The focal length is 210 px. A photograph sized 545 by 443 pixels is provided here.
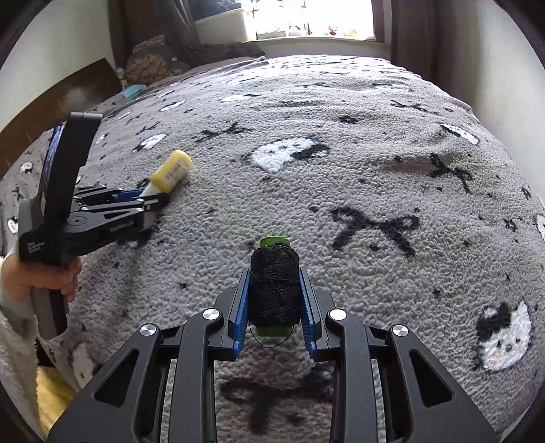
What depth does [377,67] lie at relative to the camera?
23.11 inches

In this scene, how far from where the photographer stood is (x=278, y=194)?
203 millimetres

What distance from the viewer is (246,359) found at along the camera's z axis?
0.367ft

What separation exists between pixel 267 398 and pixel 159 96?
1026 millimetres

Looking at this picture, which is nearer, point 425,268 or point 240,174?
point 425,268

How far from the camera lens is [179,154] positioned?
0.23m

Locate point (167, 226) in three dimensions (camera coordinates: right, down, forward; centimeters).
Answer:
(-10.9, 0.2, 20.1)

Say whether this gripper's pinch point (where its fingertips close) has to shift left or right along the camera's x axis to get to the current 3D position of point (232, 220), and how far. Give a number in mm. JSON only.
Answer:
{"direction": "left", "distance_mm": 37}

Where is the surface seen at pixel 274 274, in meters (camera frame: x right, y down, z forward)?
(0.001, 0.025, 0.103)

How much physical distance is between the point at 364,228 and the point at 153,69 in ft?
5.83

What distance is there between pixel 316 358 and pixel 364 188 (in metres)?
0.17

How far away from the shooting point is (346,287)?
0.13 metres

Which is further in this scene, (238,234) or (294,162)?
(294,162)

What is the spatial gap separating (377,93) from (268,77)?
1.041ft

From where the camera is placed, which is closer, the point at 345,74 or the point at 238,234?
the point at 238,234

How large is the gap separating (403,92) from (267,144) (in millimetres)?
396

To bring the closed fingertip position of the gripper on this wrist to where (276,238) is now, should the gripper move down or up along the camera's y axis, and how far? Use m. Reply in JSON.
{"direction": "up", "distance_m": 0.028}

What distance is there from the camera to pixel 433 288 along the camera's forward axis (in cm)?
11.7

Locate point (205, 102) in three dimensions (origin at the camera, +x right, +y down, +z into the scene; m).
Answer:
(-0.169, -0.312, 0.455)

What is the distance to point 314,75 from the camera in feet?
1.55

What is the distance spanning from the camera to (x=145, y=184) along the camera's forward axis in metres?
0.26

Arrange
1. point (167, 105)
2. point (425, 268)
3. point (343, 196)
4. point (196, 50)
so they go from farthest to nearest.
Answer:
point (196, 50), point (167, 105), point (343, 196), point (425, 268)

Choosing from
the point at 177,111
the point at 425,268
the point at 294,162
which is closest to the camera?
the point at 425,268

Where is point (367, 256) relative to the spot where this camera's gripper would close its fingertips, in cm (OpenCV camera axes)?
(7.0, -1.2, 1.5)

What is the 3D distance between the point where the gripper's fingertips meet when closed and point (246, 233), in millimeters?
61

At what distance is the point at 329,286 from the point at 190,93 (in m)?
0.70

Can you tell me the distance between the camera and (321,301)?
0.293ft
